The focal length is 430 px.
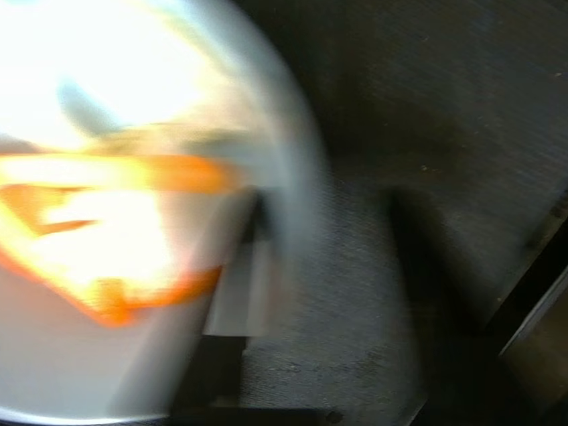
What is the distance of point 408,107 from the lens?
0.144 m

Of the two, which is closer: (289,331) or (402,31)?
(402,31)

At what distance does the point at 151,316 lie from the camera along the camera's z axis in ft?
0.513

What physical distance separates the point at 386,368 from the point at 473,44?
131 mm

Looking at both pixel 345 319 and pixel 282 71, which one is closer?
pixel 282 71

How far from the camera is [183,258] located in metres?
0.146

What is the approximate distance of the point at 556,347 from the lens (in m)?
0.169

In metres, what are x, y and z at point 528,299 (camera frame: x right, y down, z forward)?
(0.096, 0.034, 0.164)

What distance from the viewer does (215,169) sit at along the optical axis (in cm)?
14.0

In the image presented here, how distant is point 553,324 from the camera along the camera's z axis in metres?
0.168

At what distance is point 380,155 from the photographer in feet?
0.492

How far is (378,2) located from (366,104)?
3.1 centimetres

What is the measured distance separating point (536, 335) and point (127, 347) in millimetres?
158

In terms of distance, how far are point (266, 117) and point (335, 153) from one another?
2.8cm

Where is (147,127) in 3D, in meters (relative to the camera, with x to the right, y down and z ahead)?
(-0.043, -0.027, 0.138)

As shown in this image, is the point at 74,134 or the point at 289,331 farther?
the point at 289,331

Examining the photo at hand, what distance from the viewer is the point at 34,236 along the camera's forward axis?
0.147 m

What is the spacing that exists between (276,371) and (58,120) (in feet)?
0.415

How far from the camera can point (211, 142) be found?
139 mm

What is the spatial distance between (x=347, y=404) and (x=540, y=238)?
0.351 ft

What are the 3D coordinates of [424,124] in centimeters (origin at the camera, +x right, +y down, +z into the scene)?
(4.8, -3.0, 14.6)
